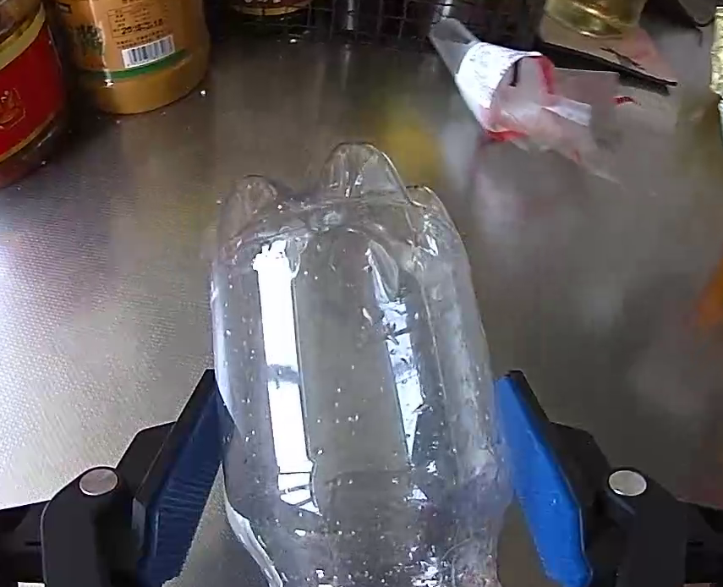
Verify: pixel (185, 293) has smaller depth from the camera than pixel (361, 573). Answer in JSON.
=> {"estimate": false}
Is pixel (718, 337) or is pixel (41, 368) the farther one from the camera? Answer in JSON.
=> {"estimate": "pixel (718, 337)"}
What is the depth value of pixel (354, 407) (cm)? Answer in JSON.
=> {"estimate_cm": 9.0}
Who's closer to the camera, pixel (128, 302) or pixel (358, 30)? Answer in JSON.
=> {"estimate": "pixel (128, 302)"}
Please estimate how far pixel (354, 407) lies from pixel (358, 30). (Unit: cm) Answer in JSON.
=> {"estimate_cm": 24.5}
